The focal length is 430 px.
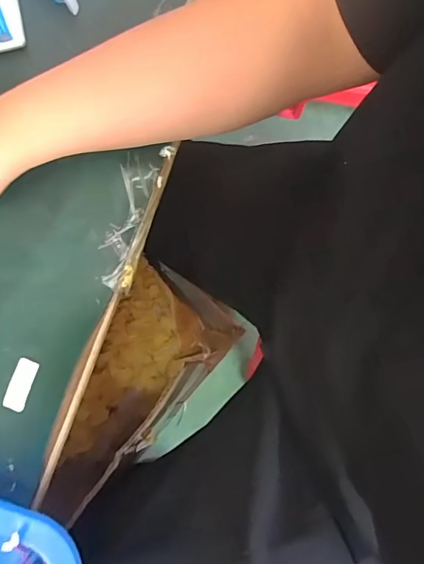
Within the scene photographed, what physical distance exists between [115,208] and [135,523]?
34.1 centimetres

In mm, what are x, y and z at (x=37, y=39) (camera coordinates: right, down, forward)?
(-166, -231, 373)

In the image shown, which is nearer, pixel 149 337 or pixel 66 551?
pixel 66 551

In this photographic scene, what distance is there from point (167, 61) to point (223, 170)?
0.888ft

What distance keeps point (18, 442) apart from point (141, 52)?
1.013 feet

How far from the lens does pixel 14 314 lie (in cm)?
36.4

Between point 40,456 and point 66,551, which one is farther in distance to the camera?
point 40,456

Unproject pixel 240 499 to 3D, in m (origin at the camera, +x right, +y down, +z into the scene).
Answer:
(0.028, 0.215, 0.496)

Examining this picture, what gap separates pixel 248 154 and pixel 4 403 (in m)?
0.385

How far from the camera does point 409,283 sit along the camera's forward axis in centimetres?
27.9

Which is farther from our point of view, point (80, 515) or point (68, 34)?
point (80, 515)

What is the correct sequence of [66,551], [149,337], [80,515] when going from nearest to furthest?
[66,551] < [80,515] < [149,337]

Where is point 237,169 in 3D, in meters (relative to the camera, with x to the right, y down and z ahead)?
(0.034, -0.155, 0.563)

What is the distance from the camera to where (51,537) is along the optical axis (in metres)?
0.317

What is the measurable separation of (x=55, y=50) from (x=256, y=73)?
213 millimetres

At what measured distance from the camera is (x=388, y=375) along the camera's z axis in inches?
11.42

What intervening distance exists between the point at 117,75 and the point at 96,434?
605 millimetres

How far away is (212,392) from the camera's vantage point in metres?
1.059

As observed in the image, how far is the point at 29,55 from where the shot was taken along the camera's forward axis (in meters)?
0.381

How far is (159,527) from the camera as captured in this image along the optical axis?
502 millimetres

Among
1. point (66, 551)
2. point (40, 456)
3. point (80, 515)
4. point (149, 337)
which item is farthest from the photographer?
point (149, 337)

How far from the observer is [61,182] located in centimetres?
35.1

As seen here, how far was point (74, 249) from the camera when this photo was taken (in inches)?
14.31
